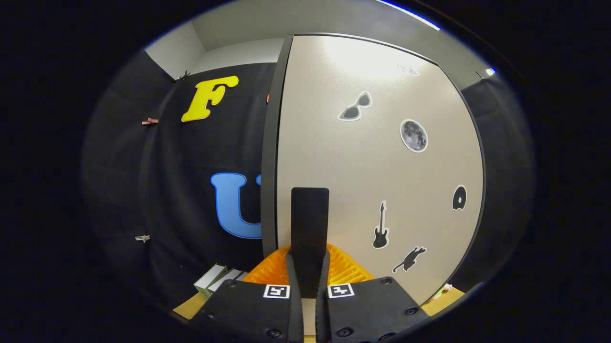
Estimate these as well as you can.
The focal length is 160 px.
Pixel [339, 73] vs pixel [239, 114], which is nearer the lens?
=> pixel [339, 73]
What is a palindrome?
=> A palindrome is a word or phrase that reads the same forwards and backwards.
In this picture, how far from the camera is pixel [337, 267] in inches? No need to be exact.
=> 4
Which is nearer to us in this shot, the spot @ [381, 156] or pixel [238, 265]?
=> spot @ [381, 156]
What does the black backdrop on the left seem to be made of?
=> dark fabric
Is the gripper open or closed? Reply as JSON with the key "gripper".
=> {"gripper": "closed"}
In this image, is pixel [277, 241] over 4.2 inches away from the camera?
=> Yes
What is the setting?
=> It looks like an indoor space with black curtains and a pale upright panel decorated with stickers.
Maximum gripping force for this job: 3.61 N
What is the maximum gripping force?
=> 3.61 N
